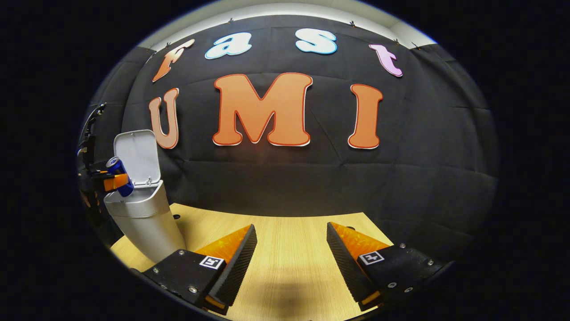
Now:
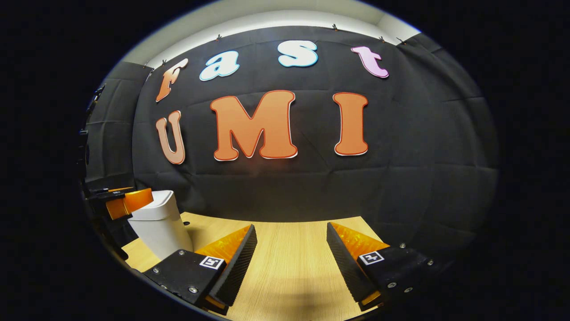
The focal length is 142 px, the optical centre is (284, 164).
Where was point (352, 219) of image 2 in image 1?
[355, 215]
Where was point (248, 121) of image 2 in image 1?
[258, 102]
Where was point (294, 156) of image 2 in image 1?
[306, 145]
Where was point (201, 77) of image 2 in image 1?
[207, 56]
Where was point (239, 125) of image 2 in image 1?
[247, 106]
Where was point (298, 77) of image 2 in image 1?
[315, 63]
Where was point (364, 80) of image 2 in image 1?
[380, 75]
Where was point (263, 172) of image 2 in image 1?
[268, 161]
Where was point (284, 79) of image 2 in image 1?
[301, 63]
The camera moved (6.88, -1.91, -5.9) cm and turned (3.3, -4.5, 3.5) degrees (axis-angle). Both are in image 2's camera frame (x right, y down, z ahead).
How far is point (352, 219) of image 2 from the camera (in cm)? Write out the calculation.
In image 1: (355, 215)
Lens distortion: too large to triangulate
Estimated depth ≈ 59.9 cm
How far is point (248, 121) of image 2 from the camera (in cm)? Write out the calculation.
In image 1: (258, 102)
Lens distortion: too large to triangulate
Estimated depth ≈ 51.8 cm
